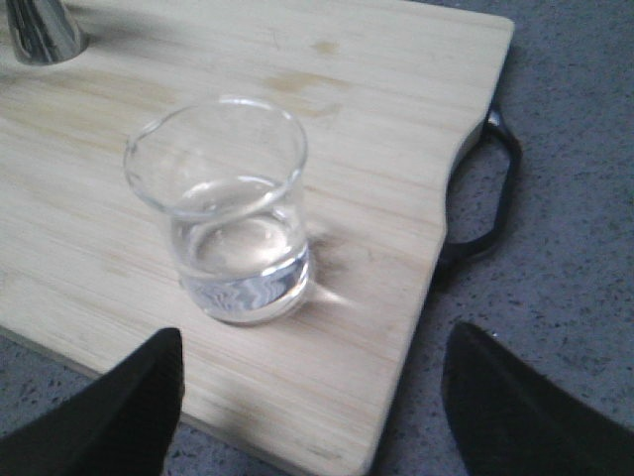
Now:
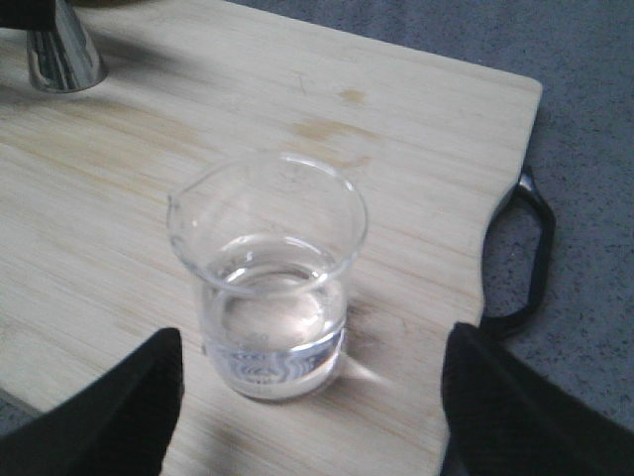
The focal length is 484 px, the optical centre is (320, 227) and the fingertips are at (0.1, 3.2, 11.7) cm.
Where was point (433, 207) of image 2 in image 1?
[400, 147]
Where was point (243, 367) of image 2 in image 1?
[214, 293]
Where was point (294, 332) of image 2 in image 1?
[256, 257]
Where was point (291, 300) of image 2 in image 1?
[251, 228]
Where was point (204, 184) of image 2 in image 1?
[161, 131]
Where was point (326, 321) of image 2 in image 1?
[285, 247]
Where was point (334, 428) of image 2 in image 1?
[303, 345]
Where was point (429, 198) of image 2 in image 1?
[396, 139]
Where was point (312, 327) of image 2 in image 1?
[272, 252]
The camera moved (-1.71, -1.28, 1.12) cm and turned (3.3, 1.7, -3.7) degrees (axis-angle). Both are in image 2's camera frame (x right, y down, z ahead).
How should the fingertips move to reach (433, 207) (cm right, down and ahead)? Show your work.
In image 1: (400, 147)
Lens distortion: small
Corrected for the turn = (400, 147) rotated by (-3.3, -1.7, 3.7) degrees = (389, 180)
Parallax in x = 389 - 433 = -44 px
Pixels from centre = 389 - 320 = 69 px
Depth = (focal length * move right - pixels from centre * move ahead) / parallax = (484 * (-1.71) - 69 * 1.12) / (-44) = (-827.64 - 77.28) / (-44) = -904.92 / (-44) = 20.6 cm
Right of the camera = (x - centre x) * depth / focal length = (433 - 320) * 20.6 / 484 = 4.8 cm
Down from the camera = (y - centre y) * depth / focal length = (207 - 227) * 20.6 / 484 = -0.9 cm
From the fingertips = (right, down, depth) - fingertips = (4.8, -0.9, 20.6) - (0.1, 3.2, 11.7) = (4.7, -4.1, 8.9) cm
If I closed now, would that point be between the fingertips? no
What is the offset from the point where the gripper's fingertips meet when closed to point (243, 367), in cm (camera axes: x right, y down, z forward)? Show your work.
In image 1: (214, 293)
Lens distortion: small
Corrected for the turn = (214, 293) rotated by (-3.3, -1.7, 3.7) degrees = (193, 315)
Parallax in y = 315 - 367 = -52 px
Pixels from centre = 315 - 227 = 88 px
Depth = (focal length * move down - pixels from centre * move ahead) / parallax = (484 * (-1.28) - 88 * 1.12) / (-52) = (-619.52 - 98.56) / (-52) = -718.08 / (-52) = 13.8 cm
Right of the camera = (x - centre x) * depth / focal length = (243 - 320) * 13.8 / 484 = -2.2 cm
Down from the camera = (y - centre y) * depth / focal length = (367 - 227) * 13.8 / 484 = 4.0 cm
From the fingertips = (right, down, depth) - fingertips = (-2.2, 4.0, 13.8) - (0.1, 3.2, 11.7) = (-2.3, 0.8, 2.1) cm
If I closed now, would that point be between the fingertips? no
